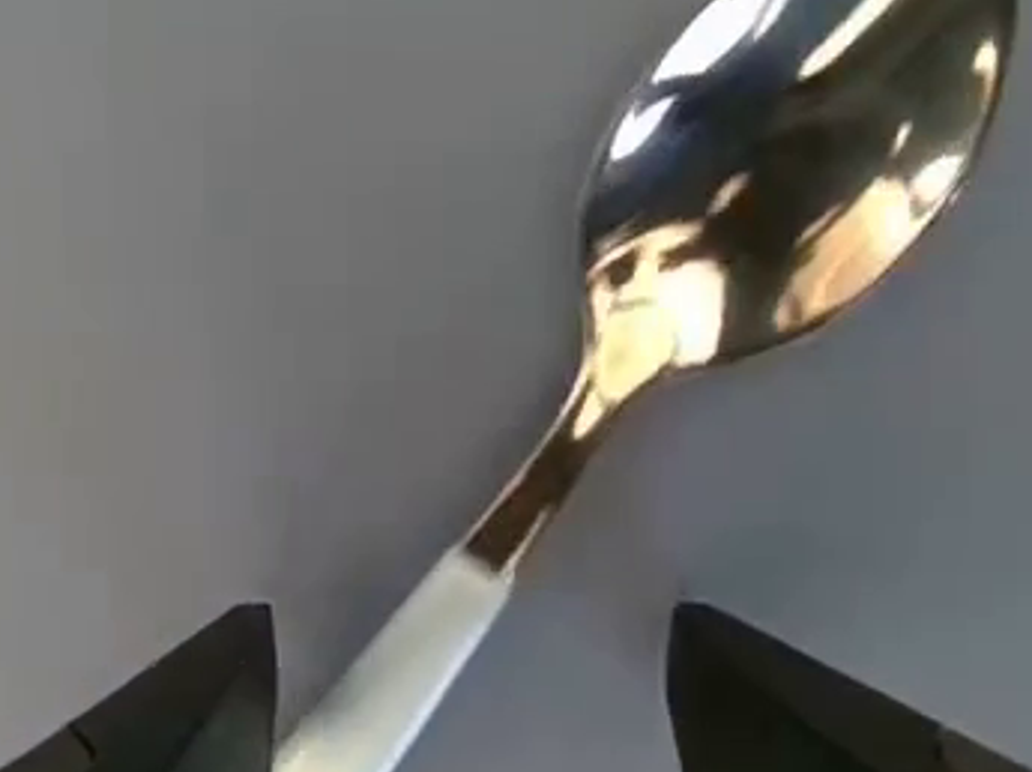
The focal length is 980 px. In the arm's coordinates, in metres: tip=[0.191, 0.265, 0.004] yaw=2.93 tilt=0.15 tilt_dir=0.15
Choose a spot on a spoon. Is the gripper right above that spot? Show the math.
Spoon: pixel (785, 160)
Spot straight below the gripper: (490, 611)
Error right in the picture: about 0.027 m
Error up in the picture: about 0.053 m
Picture right, in the arm's axes = (cos(yaw), sin(yaw)) = (cos(2.93), sin(2.93)) = (-0.978, 0.210)
Picture up, in the arm's axes = (-sin(yaw), cos(yaw)) = (-0.210, -0.978)
Move = error right * picture right + error up * picture up = 0.027 * (-0.978, 0.210) + 0.053 * (-0.210, -0.978) = (-0.038, -0.046) m
Goal = tip + move = (0.191, 0.265) + (-0.038, -0.046) = (0.153, 0.219) m
Distance to move = sqrt((-0.038)^2 + (-0.046)^2) = 0.060 m
Lined up (within 0.02 m)? 0.060 >= 0.02, so no
